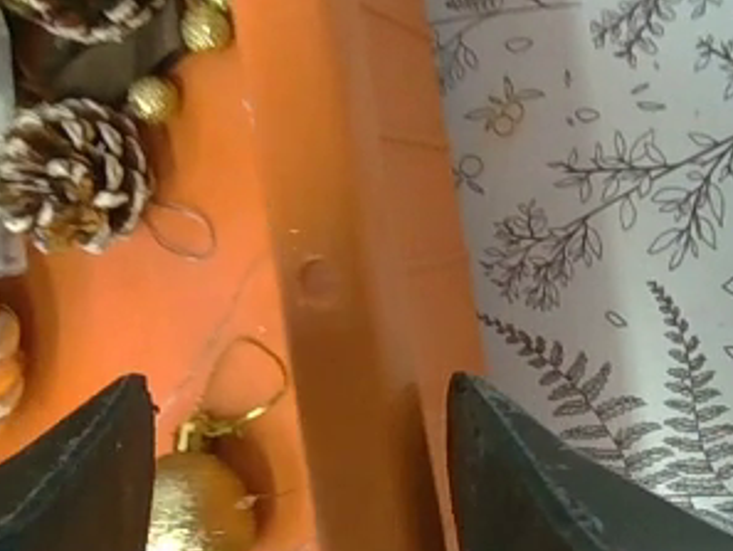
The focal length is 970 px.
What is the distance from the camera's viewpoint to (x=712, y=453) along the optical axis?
0.21 metres

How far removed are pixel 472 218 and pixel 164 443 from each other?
0.392 feet

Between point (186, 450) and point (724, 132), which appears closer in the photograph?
point (724, 132)

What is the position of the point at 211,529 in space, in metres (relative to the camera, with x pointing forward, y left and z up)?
(0.248, 0.040, -0.066)

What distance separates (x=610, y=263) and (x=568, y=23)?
55 millimetres

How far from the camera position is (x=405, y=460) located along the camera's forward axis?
0.14 metres

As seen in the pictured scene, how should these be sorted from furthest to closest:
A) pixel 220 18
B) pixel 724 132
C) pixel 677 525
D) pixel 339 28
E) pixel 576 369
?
1. pixel 220 18
2. pixel 576 369
3. pixel 724 132
4. pixel 339 28
5. pixel 677 525

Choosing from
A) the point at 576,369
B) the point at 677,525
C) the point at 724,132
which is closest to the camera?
the point at 677,525

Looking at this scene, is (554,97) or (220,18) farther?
(220,18)

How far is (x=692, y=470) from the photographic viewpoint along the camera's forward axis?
21.5cm

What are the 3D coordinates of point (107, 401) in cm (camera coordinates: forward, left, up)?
(12.8, 3.5, -1.7)

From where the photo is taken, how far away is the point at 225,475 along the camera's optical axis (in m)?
0.26

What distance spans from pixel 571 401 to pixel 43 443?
146mm

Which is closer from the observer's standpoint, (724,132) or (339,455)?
(339,455)

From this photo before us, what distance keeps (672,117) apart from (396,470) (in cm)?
11.3

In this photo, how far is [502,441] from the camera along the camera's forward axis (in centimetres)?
11.4

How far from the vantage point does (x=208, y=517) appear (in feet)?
0.81

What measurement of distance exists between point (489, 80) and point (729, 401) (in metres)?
0.09

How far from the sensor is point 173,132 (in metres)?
0.28

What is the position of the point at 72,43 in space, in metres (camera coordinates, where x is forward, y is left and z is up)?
(0.269, 0.083, 0.066)

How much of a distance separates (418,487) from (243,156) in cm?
14.4

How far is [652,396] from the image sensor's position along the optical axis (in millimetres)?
219

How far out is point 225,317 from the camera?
273 millimetres
